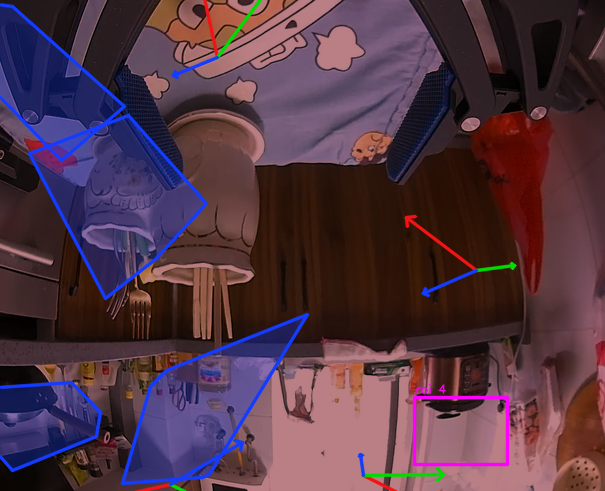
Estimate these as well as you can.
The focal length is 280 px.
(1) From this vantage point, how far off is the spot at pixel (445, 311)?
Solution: ~29.3 inches
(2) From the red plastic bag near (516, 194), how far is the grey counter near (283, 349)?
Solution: ~31.4 inches
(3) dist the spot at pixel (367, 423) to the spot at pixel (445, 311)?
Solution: ~37.2 inches
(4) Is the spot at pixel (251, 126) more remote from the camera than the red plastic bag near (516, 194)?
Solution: no
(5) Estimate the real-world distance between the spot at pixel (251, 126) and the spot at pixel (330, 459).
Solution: ~65.0 inches
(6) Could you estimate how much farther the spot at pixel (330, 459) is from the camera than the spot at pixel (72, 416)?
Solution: ~33.3 inches
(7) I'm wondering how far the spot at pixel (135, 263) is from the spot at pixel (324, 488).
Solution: ~66.7 inches
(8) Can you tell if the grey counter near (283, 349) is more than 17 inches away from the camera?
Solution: yes
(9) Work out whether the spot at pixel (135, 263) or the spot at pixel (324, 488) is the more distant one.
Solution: the spot at pixel (324, 488)
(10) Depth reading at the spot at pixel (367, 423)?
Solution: ~50.1 inches
